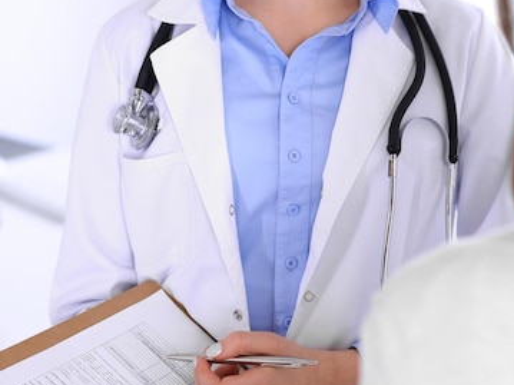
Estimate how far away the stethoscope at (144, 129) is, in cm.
184.3
